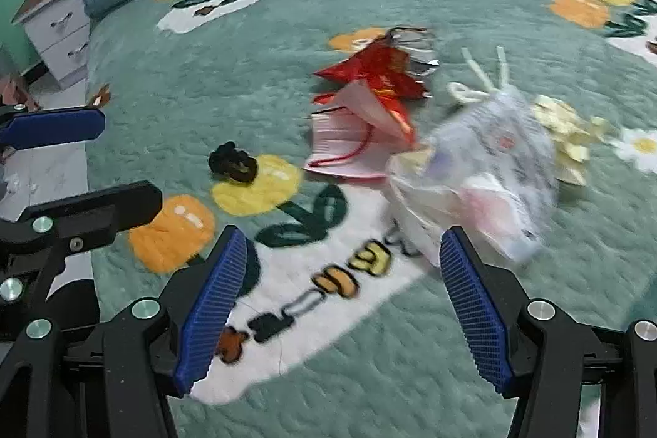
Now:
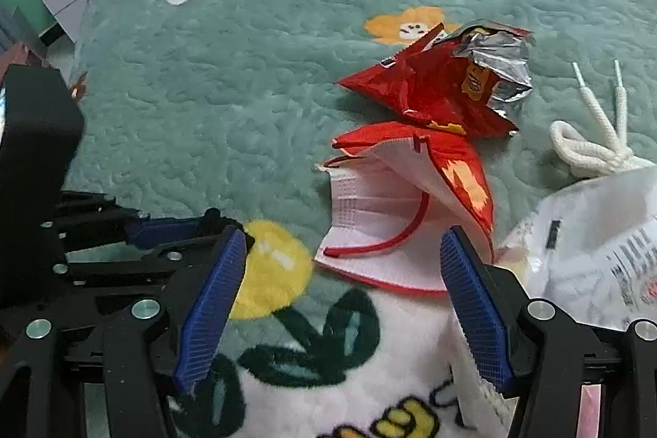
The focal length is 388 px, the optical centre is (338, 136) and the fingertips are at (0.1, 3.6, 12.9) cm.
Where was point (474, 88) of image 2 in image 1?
[397, 66]
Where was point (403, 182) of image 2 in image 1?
[358, 119]
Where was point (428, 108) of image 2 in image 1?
[371, 81]
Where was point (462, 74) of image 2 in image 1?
[389, 58]
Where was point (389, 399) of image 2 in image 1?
[357, 244]
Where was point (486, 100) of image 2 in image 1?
[406, 72]
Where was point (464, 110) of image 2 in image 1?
[393, 81]
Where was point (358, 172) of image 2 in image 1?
[330, 115]
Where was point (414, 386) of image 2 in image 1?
[373, 234]
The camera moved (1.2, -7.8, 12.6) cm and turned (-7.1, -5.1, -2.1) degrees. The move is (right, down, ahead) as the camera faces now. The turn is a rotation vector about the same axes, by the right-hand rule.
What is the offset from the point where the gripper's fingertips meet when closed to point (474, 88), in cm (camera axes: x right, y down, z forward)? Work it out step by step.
Match in image 1: (397, 66)
Lens distortion: small
Corrected for the turn = (397, 66) rotated by (7.1, 5.1, 2.1) degrees = (439, 16)
Shift in y = 16 - 88 = -72 px
Pixels from centre = 16 - 136 = -120 px
Depth = (focal length · move down - pixels from centre · move ahead) / shift = (388 · (-7.8) - (-120) · 12.6) / (-72) = (-3026.4 - (-1512)) / (-72) = -1514.4 / (-72) = 21.0 cm
Right of the camera ≈ 7.7 cm
Down from the camera ≈ -2.8 cm
From the fingertips = (right, down, depth) - fingertips = (7.7, -2.8, 21.0) - (0.1, 3.6, 12.9) = (7.6, -6.4, 8.1) cm
Between the fingers? no
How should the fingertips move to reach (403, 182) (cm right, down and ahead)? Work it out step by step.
Match in image 1: (358, 119)
Lens distortion: small
Corrected for the turn = (358, 119) rotated by (7.1, 5.1, 2.1) degrees = (395, 71)
Shift in y = 71 - 182 = -111 px
Pixels from centre = 71 - 136 = -65 px
Depth = (focal length · move down - pixels from centre · move ahead) / shift = (388 · (-7.8) - (-65) · 12.6) / (-111) = (-3026.4 - (-819)) / (-111) = -2207.4 / (-111) = 19.9 cm
Right of the camera = (x - centre x) · depth / focal length = (403 - 338) · 19.9 / 388 = 3.3 cm
Down from the camera = (y - centre y) · depth / focal length = (182 - 136) · 19.9 / 388 = 2.4 cm
From the fingertips = (right, down, depth) - fingertips = (3.3, 2.4, 19.9) - (0.1, 3.6, 12.9) = (3.2, -1.2, 7.0) cm
Between the fingers? no
